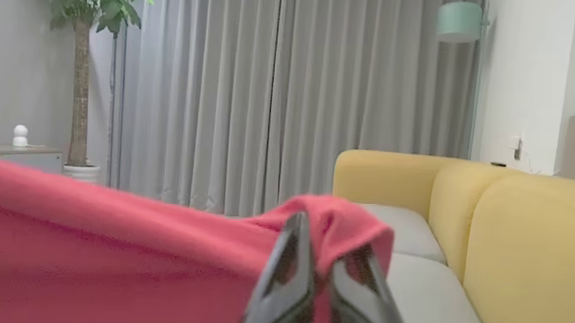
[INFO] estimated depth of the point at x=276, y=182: 3.87 m.
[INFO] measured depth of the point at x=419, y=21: 3.63 m.
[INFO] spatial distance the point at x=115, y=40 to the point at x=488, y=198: 3.60 m.
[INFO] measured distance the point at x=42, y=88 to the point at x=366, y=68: 2.32 m.
